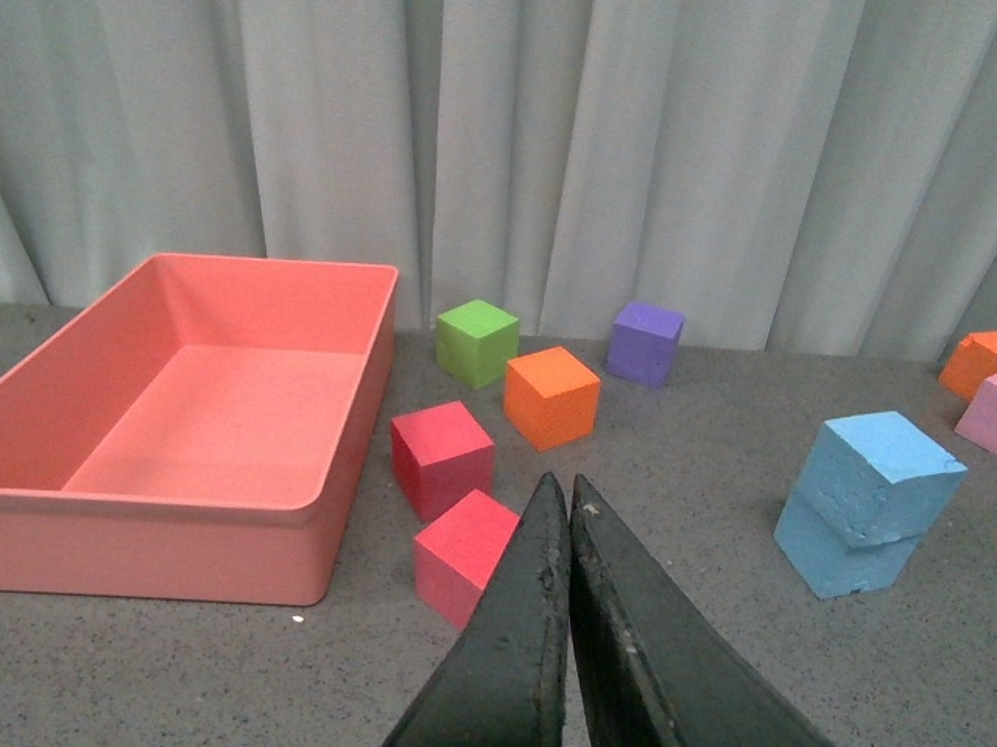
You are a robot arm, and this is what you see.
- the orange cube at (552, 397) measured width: 3.6 inches.
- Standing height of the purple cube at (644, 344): 2.5 inches.
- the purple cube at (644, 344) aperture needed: 2.6 inches.
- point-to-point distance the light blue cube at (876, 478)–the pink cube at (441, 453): 10.9 inches.
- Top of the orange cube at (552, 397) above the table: 2.4 inches.
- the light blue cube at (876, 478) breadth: 3.6 inches.
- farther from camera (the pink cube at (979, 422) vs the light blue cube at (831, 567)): The pink cube.
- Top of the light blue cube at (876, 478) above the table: 4.8 inches.
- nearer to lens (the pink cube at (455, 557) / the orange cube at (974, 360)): The pink cube.
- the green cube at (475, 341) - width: 3.2 inches.
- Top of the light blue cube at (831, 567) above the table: 1.9 inches.
